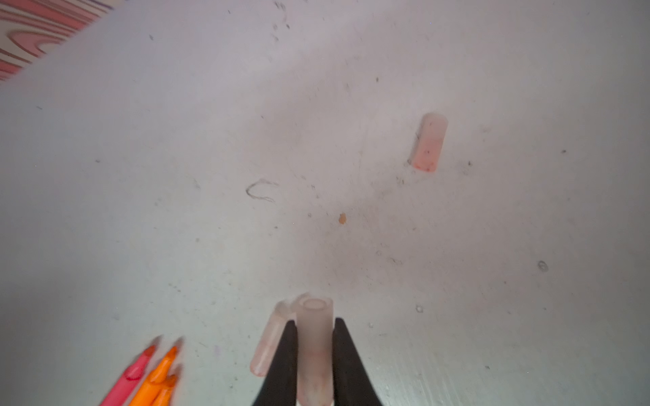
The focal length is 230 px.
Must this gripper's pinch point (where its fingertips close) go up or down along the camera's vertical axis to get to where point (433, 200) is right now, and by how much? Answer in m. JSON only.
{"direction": "up", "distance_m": 0.052}

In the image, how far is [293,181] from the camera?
19.5 centimetres

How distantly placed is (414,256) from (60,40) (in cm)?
58.6

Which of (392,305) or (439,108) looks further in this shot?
(439,108)

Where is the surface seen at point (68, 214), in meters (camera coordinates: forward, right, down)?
(0.256, -0.274, 0.013)

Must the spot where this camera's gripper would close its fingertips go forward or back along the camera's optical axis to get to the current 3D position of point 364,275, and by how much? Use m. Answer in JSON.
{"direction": "forward", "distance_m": 0.071}

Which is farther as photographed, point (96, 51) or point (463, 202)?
point (96, 51)

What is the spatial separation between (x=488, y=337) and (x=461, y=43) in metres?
0.204

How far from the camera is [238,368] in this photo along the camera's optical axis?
17.3cm

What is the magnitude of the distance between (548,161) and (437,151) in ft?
0.226

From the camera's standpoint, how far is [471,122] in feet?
0.554

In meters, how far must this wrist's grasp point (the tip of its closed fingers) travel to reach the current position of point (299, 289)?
0.082

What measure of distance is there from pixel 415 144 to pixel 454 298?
0.348ft

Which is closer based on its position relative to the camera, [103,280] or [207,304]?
[207,304]

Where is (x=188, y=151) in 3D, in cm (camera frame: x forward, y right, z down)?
(23.1, -12.5, -4.8)

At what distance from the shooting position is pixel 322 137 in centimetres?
19.7

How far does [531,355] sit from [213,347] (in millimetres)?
213

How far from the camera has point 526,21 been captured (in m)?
0.174

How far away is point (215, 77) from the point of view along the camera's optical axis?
9.62 inches

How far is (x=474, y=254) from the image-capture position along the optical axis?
0.495 feet

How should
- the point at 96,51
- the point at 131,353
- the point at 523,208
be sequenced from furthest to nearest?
the point at 96,51 → the point at 131,353 → the point at 523,208

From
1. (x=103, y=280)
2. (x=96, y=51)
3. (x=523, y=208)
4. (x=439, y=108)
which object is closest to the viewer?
(x=523, y=208)

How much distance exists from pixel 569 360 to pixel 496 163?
114mm

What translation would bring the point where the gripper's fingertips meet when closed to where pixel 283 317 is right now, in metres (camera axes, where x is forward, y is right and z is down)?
(0.079, -0.021, 0.032)

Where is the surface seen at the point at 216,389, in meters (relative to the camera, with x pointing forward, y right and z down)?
(0.174, -0.073, 0.134)

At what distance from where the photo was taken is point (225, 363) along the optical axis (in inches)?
6.94

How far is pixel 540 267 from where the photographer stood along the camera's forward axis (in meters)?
0.141
